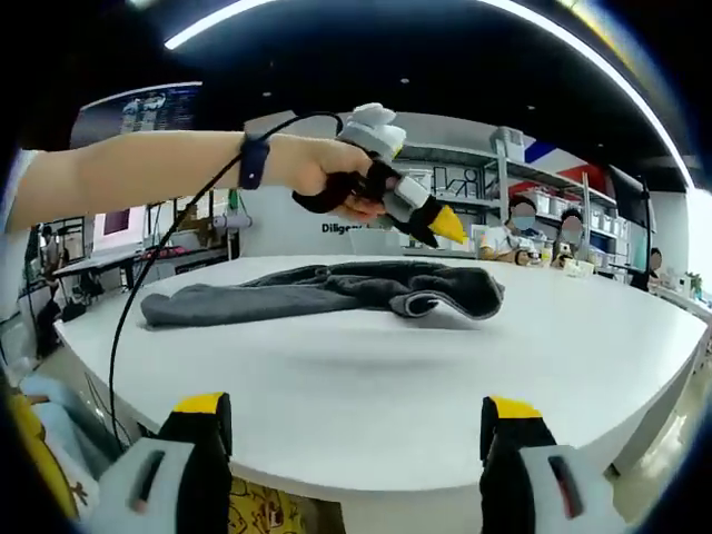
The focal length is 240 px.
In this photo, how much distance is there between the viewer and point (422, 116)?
8.045ft

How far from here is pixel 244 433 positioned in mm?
133

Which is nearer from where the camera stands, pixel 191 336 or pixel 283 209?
pixel 191 336

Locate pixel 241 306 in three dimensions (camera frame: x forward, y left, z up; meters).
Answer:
(0.352, 0.190, -0.032)

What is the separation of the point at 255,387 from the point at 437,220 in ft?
0.795

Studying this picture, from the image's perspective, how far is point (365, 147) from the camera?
0.714ft

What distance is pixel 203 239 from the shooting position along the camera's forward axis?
2.513 metres

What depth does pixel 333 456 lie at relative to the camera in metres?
0.123

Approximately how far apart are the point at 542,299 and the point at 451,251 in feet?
6.215

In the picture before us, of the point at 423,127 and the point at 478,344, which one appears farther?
the point at 423,127

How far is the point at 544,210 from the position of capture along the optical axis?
6.721 feet

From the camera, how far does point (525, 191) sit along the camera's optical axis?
250.8 centimetres

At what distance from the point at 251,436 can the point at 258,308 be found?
0.805ft

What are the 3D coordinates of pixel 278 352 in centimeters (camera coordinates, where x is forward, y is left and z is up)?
(25.9, 9.3, -7.7)

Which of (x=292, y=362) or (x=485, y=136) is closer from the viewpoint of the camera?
(x=292, y=362)

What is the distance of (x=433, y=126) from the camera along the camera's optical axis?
2473 millimetres

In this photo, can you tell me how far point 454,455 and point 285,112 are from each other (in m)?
3.498
